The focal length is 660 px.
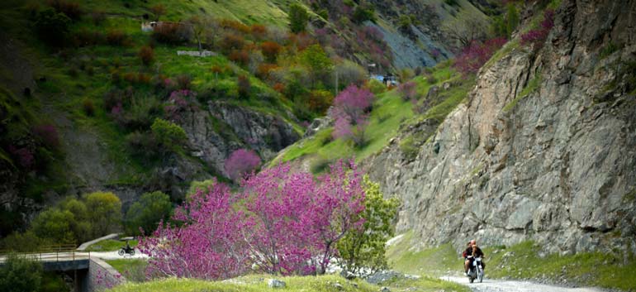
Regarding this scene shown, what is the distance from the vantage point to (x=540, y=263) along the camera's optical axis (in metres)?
29.2

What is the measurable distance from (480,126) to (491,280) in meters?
14.9

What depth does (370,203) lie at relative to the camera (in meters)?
29.5

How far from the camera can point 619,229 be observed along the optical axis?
2573 cm

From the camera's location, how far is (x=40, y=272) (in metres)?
54.8

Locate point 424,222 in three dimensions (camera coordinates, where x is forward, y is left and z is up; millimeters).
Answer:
(45562, -7355, -5266)

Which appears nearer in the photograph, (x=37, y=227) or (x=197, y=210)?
(x=197, y=210)

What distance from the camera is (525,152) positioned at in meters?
34.8

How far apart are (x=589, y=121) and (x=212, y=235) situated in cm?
1771

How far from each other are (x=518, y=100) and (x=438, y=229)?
9.76 meters

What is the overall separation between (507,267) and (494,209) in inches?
203

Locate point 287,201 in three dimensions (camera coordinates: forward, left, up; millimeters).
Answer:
(27547, 1263, -2319)

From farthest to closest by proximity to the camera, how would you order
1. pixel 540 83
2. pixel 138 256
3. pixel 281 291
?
pixel 138 256
pixel 540 83
pixel 281 291

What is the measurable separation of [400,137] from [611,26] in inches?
1230

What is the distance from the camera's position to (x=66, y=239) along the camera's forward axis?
73.8 meters

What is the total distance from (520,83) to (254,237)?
1939 cm

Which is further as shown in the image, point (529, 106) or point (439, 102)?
point (439, 102)

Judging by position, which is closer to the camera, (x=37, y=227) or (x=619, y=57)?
(x=619, y=57)

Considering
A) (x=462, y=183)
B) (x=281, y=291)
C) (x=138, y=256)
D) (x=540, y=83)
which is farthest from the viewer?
(x=138, y=256)

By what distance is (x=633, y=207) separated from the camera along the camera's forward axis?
83.9 ft

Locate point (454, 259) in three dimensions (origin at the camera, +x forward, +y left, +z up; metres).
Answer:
(37.50, -7.80, -6.45)

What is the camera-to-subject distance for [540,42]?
37938 millimetres

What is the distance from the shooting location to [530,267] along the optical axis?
2962cm
